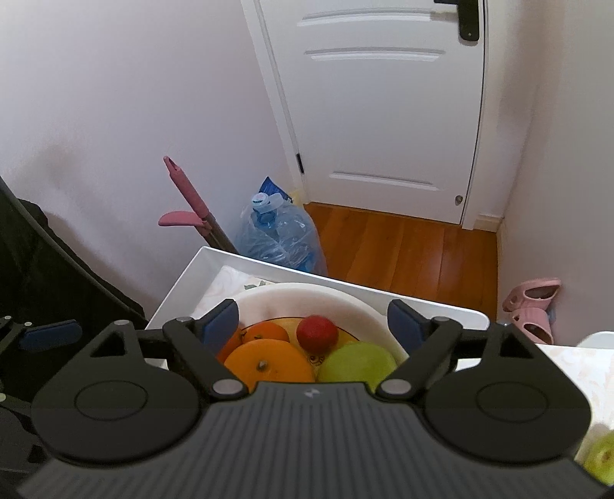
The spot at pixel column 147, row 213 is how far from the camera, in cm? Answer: Around 69.1 cm.
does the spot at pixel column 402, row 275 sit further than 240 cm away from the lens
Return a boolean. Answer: False
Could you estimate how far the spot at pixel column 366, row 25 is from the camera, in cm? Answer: Around 72.0 cm.
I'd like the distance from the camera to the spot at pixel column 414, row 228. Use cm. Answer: Around 125.6 cm.
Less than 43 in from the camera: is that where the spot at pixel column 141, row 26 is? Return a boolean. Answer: True
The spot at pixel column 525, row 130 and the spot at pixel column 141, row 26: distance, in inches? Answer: Around 48.4 in.
